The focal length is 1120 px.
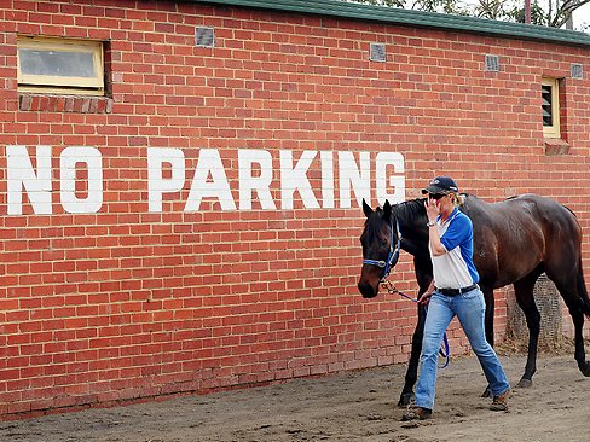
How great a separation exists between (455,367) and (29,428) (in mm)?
4908

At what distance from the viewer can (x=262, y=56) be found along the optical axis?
36.2 feet

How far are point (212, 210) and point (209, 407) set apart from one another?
6.22ft

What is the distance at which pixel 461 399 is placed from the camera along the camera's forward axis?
1001 centimetres

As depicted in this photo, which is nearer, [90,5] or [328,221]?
[90,5]

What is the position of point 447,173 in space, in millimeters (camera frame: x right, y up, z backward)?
(1727, 539, -12599)

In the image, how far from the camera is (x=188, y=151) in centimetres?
1040

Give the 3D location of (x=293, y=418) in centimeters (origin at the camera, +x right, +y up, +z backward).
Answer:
(-2, -164, -927)

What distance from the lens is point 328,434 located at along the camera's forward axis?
8584 mm

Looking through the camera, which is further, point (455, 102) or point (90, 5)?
point (455, 102)

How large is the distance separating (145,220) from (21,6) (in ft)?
7.06

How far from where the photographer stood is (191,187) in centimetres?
1043

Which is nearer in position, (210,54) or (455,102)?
(210,54)

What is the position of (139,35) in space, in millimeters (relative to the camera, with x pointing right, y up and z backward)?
(-1403, 1676, -10110)

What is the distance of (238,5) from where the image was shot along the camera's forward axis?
34.9 ft

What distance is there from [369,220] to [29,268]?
2885mm

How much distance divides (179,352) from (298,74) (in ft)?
10.1

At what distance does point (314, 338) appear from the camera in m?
11.3

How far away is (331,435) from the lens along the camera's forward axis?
28.0ft

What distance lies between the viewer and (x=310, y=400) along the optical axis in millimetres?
10116

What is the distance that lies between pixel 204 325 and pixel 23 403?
6.30 feet
